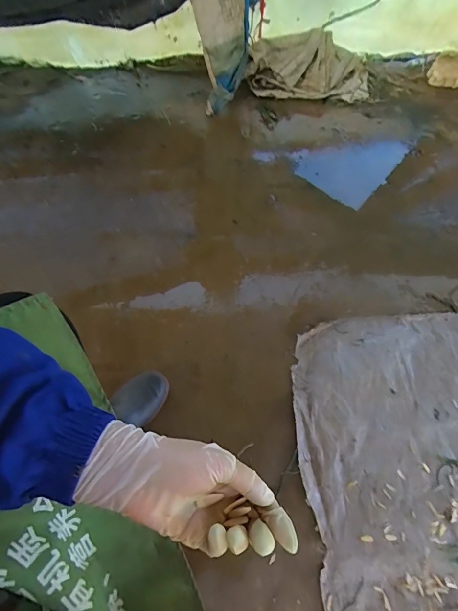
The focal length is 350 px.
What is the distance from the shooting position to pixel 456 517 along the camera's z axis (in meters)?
0.651

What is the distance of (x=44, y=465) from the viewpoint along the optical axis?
0.241m

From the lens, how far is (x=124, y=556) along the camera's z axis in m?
0.372

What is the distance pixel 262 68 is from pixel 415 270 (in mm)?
793

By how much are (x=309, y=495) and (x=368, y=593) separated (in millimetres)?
169

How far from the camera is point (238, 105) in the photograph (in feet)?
3.698

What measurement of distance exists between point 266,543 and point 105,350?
2.105 ft

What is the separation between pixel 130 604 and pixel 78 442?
229mm

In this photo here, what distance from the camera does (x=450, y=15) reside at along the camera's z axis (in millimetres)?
1123

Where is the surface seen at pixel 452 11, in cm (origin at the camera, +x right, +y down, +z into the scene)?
(70.0, -92.1, 110.8)

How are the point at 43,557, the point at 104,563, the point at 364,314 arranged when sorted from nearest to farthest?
the point at 43,557 → the point at 104,563 → the point at 364,314

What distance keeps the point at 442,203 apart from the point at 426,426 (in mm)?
662

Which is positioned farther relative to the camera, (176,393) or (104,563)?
(176,393)

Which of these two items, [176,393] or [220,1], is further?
[220,1]

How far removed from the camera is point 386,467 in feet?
2.249

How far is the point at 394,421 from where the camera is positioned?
722 mm

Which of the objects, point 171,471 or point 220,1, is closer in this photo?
point 171,471

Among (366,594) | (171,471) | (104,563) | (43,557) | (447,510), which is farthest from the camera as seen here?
(447,510)

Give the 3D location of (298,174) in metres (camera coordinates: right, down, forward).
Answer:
(0.218, -0.409, 1.106)

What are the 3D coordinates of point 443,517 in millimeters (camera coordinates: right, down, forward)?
(393, 388, 647)

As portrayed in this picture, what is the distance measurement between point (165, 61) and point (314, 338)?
101.6cm

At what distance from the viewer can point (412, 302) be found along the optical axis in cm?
83.7

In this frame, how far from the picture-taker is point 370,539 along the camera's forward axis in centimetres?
63.0
